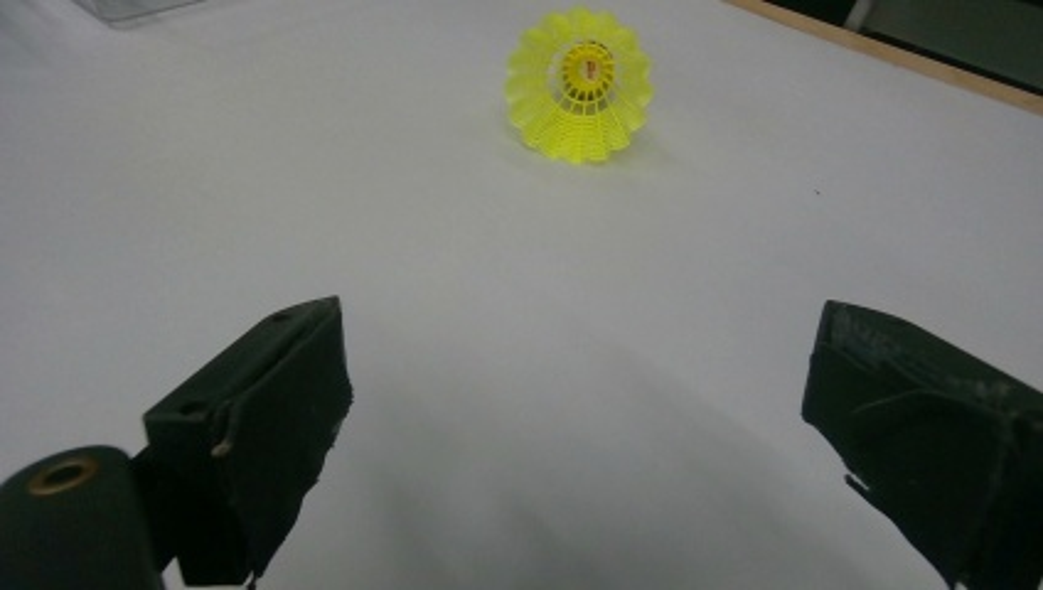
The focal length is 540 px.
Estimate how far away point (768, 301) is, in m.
0.20
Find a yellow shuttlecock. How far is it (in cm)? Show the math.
Position in the image: (576, 67)
Edges: (510, 71), (650, 99)
Size in pixels = √((650 − 510)² + (99 − 71)²) = 143 px
Physical size ≈ 6.3 cm
Depth = focal length × physical size / size in pixels = 540 × 6.3 / 143 = 23.8 cm
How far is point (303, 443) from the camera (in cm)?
7.6
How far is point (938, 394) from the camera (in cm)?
6.3
